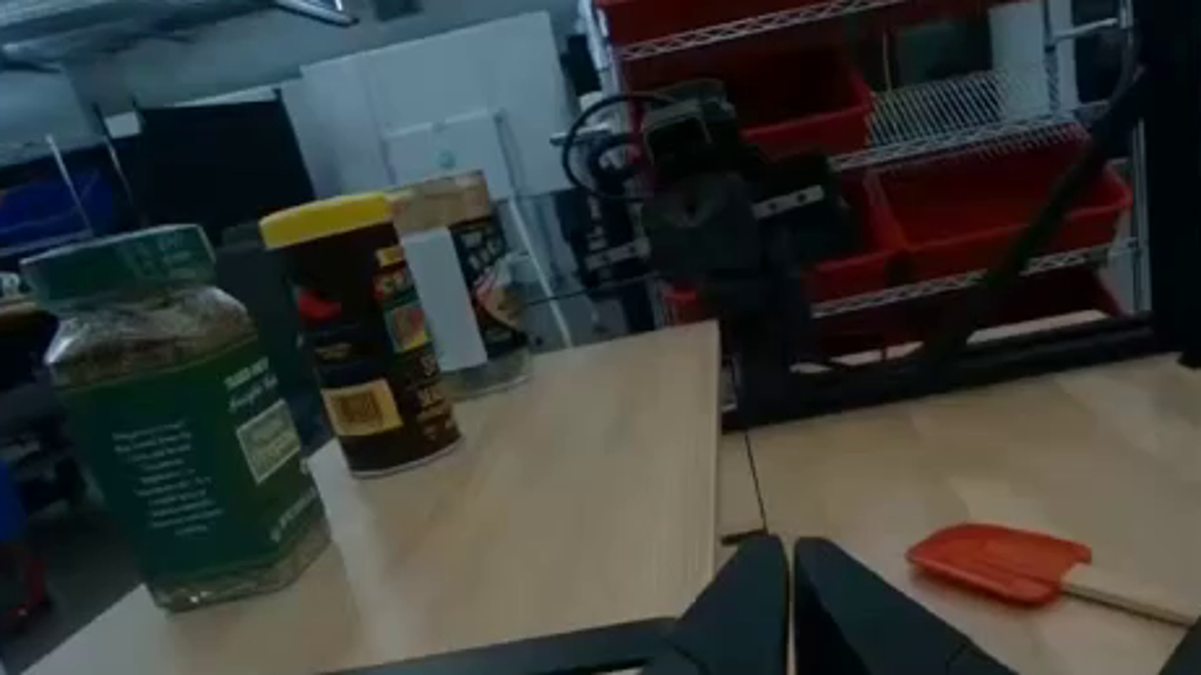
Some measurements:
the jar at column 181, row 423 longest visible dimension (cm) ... 10.4
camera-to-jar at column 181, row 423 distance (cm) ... 22.9
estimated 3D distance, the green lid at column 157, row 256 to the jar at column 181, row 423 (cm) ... 4.6
